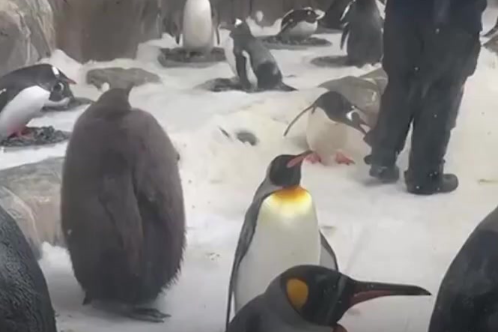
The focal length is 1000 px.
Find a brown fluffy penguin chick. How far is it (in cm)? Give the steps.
Location: (123, 206)
Edges: (113, 89), (132, 318)
Size in the image = √((132 - 113)² + (318 - 89)²) = 230 px
Physical size ≈ 88.0 cm
Distance from the camera = focal length × physical size / size in the image = 1000 × 88.0 / 230 = 382.6 cm
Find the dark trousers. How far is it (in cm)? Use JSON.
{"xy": [424, 76], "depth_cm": 384.4}
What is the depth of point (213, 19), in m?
3.793
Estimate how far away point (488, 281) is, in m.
3.834
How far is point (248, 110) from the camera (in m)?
3.773
